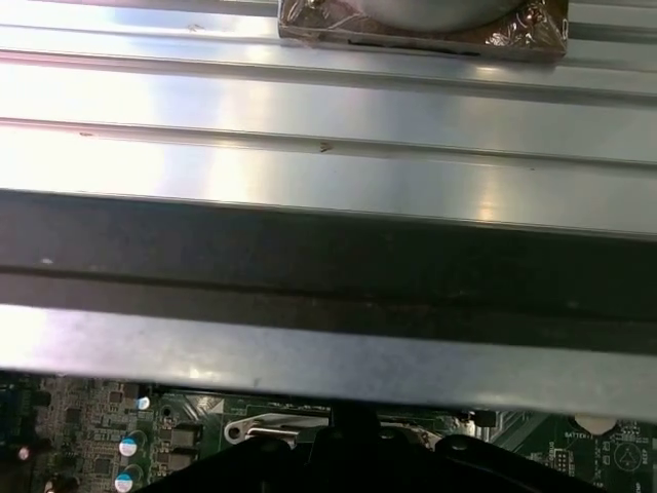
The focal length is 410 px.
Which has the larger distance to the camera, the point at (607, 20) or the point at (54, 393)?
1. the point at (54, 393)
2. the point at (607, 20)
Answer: 2. the point at (607, 20)
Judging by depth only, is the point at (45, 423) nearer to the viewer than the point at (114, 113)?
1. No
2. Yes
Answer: 2. Yes
